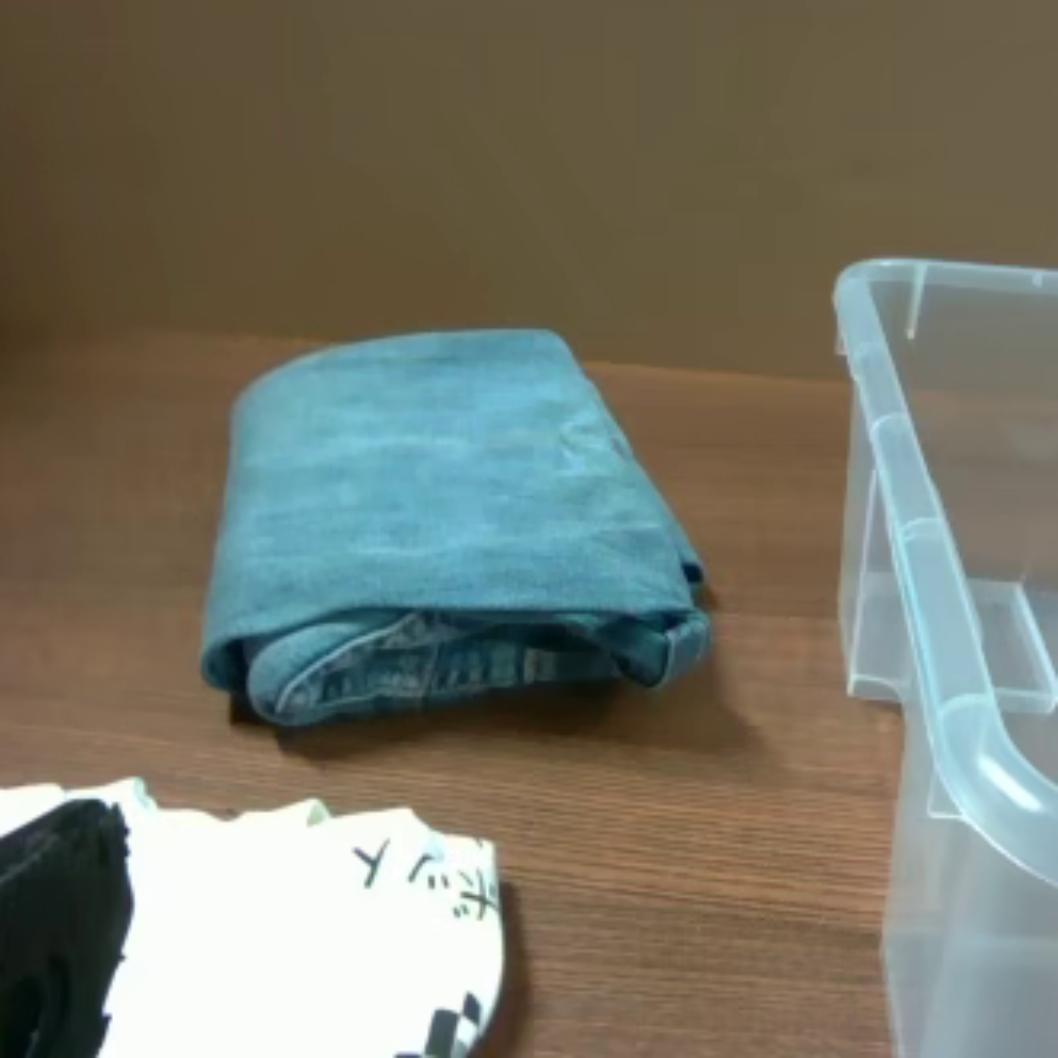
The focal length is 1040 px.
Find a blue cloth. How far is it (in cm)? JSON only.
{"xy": [455, 551], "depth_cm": 35.7}
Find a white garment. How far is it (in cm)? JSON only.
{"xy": [311, 944], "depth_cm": 24.2}
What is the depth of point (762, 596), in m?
0.424
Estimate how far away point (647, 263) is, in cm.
59.1
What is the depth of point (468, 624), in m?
0.335
